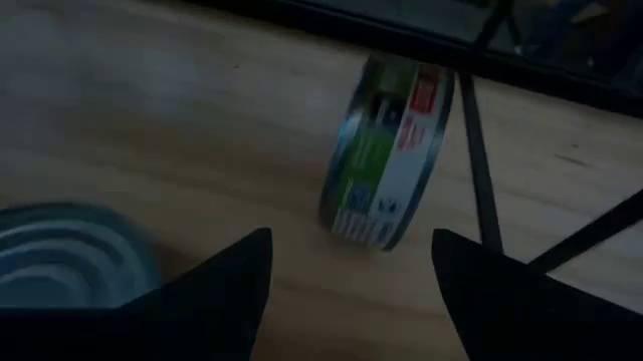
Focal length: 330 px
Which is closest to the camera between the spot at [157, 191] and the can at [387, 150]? The can at [387, 150]
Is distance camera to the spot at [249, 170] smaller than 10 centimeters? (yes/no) No
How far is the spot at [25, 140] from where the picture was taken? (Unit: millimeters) Approximately 176 millimeters
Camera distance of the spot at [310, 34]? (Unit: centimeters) Approximately 28.6 centimeters
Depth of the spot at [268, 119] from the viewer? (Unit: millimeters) Approximately 214 millimeters
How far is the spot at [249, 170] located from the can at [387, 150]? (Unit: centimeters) Approximately 9.8 centimeters
